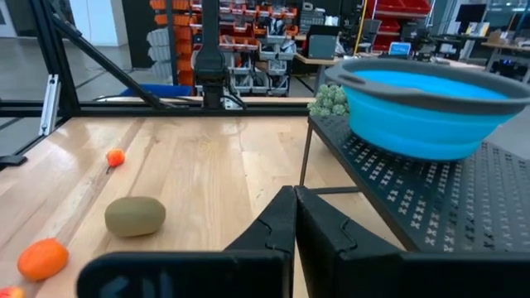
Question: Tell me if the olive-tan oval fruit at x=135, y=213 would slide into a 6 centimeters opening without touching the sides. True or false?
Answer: true

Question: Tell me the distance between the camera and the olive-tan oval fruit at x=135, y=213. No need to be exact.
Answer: 33 centimeters

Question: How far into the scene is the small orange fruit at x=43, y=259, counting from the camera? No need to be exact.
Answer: 28 centimeters

